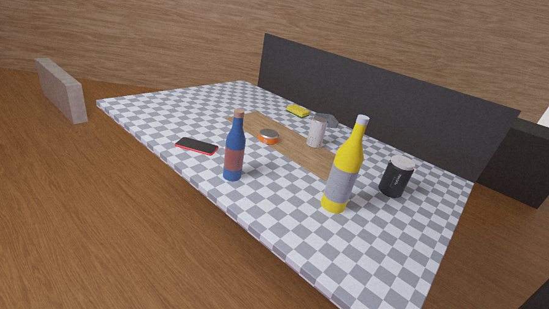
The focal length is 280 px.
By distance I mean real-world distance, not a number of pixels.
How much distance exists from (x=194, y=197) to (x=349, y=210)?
1486mm

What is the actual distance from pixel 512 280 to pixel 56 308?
8.864ft

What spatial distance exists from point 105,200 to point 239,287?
111.3 cm

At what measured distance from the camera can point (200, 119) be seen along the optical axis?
49.41 inches

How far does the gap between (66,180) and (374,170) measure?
2.105m

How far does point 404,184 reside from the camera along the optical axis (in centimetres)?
94.1

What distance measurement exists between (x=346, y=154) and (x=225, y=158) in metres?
0.363

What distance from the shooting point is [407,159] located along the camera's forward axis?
37.60 inches

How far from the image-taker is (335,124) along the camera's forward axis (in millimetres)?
1412

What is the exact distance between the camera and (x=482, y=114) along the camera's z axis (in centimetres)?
121.4

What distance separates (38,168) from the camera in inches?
81.86

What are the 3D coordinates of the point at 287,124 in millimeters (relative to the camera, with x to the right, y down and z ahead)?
(65, -145, 1364)

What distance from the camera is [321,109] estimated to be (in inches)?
68.12

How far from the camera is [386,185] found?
0.963m

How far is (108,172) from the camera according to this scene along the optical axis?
217.7 centimetres

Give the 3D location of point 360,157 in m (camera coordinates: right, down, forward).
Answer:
(0.235, 0.009, 0.764)

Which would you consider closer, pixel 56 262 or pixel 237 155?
pixel 237 155

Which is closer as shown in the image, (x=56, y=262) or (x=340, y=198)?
(x=340, y=198)

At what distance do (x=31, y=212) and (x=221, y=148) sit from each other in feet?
4.954

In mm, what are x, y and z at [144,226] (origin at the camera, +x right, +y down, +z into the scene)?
(-823, 455, 1790)
